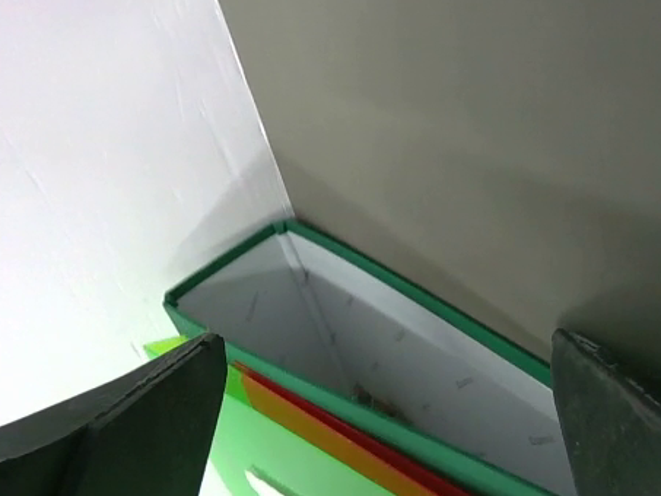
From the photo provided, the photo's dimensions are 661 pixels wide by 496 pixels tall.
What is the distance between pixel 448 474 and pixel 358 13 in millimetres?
124

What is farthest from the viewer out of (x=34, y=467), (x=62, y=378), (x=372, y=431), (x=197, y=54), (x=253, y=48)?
(x=62, y=378)

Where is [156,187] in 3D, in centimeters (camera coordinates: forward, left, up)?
(27.1, 7.9, 2.8)

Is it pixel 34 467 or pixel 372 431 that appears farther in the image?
pixel 372 431

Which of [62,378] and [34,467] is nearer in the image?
[34,467]

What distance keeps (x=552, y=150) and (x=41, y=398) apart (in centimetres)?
26.1

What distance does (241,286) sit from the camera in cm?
27.9

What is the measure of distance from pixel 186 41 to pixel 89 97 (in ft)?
0.152

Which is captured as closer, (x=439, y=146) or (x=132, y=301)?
(x=439, y=146)

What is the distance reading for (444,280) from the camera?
0.185 metres

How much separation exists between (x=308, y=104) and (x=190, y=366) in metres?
0.117

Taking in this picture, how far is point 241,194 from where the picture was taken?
0.290 m

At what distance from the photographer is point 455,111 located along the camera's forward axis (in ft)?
0.440

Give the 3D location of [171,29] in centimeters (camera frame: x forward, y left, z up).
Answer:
(25.1, 6.7, 9.2)

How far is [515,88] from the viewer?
0.368 ft

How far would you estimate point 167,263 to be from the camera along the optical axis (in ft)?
0.934

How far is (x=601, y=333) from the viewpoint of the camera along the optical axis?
0.127 m

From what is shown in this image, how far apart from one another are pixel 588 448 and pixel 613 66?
0.251 feet

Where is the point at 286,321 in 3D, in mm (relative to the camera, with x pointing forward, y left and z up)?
(278, 21, -36)

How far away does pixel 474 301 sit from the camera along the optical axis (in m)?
0.174

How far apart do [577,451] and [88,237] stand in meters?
0.222

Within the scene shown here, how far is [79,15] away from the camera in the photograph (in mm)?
234

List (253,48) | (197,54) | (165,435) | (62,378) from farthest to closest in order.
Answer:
1. (62,378)
2. (197,54)
3. (253,48)
4. (165,435)
